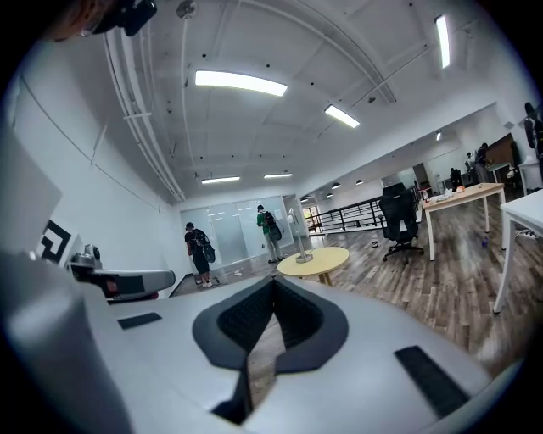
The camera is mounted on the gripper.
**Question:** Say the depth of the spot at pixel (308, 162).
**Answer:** 216.0 in

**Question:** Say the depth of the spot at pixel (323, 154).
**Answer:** 185.2 in

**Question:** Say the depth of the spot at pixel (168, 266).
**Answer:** 105.3 in

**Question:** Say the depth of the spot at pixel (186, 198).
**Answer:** 177.5 in

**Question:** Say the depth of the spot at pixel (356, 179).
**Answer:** 227.3 in

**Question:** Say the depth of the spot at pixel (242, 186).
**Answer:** 219.6 in

